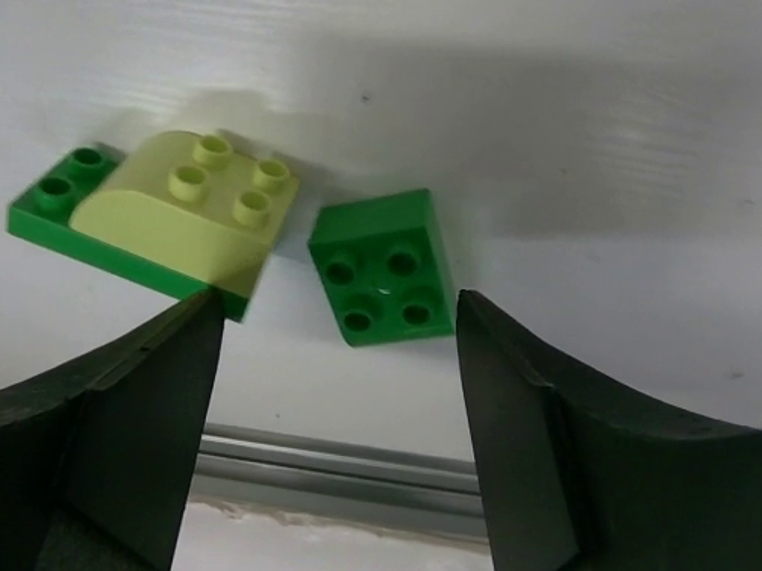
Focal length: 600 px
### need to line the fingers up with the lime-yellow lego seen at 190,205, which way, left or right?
Left

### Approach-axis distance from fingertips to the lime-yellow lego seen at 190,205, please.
Approximately 1.0 cm

